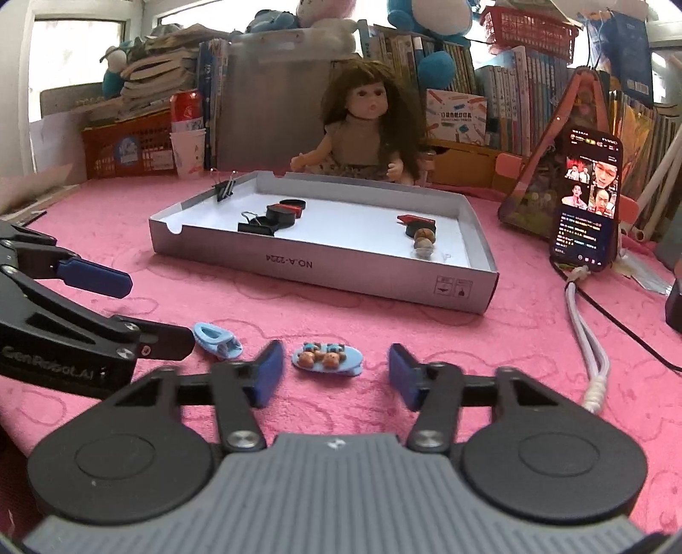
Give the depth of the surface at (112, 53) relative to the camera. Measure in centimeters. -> It's about 50.8 cm away.
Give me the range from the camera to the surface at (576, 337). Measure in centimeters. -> The camera is 19.2 cm from the surface at (576, 337).
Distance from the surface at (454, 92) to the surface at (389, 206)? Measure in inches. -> Around 11.4 in, point to point.
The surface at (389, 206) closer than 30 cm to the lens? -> no
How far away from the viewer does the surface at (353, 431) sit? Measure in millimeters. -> I'd estimate 134 mm.
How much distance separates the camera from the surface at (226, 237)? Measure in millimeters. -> 241 mm or so.
